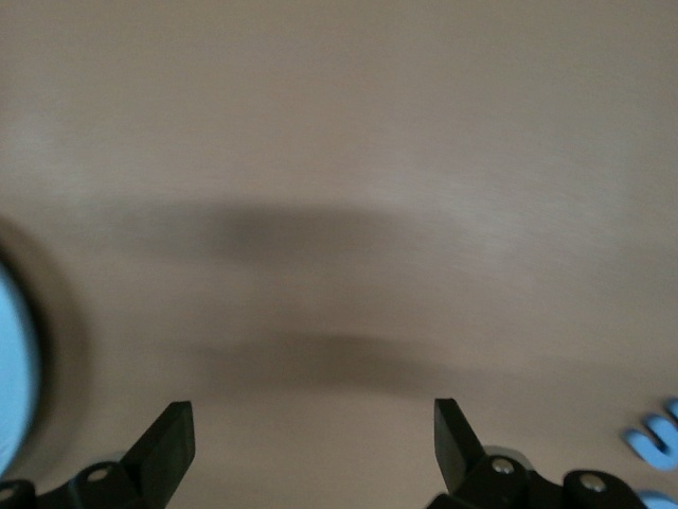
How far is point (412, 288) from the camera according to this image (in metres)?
0.229

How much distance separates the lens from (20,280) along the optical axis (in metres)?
0.252

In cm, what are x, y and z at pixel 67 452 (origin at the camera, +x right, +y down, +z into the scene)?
(-17.5, 12.5, 25.9)

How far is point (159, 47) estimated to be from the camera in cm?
23.3

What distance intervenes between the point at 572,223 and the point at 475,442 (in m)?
0.150

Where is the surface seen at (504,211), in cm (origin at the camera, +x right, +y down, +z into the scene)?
(8.8, -2.4, 22.0)

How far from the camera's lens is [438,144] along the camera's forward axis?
0.726 ft

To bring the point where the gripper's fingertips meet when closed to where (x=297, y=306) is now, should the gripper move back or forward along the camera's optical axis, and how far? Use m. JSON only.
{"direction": "forward", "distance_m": 0.073}

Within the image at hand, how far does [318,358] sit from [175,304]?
0.091 metres

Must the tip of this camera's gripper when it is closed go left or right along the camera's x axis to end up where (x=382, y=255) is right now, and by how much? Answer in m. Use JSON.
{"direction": "right", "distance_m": 0.034}

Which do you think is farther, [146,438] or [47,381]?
[47,381]

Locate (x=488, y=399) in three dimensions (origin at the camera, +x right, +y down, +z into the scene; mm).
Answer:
(83, 80, 229)

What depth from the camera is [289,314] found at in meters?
0.237

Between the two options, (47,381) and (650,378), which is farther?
(47,381)

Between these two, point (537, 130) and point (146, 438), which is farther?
point (537, 130)

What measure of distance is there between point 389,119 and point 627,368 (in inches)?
7.37

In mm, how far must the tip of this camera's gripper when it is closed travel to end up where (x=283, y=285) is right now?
87

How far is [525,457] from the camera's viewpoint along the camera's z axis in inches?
9.04

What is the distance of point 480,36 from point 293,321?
18.5cm

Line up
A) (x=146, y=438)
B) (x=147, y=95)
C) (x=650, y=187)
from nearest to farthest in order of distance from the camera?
(x=146, y=438), (x=650, y=187), (x=147, y=95)

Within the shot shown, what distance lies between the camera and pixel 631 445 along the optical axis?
0.729ft

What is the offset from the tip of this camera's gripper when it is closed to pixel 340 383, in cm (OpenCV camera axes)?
(1.0, 1.4, 7.4)

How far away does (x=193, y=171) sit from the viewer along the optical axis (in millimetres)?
237

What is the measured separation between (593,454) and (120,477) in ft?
0.781

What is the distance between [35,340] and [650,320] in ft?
1.163

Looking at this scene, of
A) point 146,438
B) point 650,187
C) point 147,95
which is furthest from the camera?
point 147,95

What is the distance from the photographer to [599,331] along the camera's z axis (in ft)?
0.723
